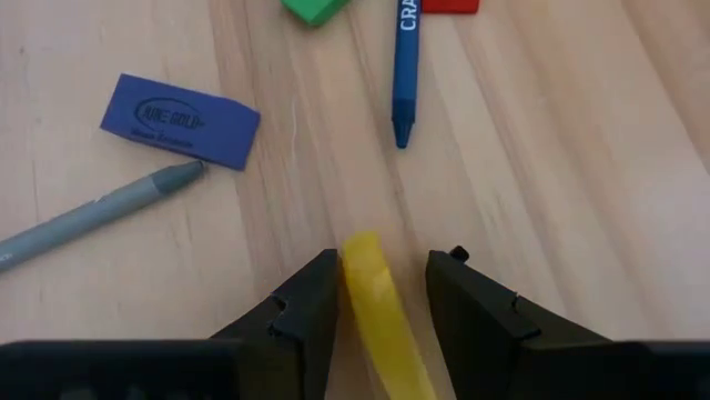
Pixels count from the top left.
closest to end effector among the grey crayon located at (56, 232) and the dark blue eraser:
dark blue eraser
gripper translation to the blue crayon located at (411, 22) (m; positive means left and up and forward):
-0.009, 0.070, 0.039
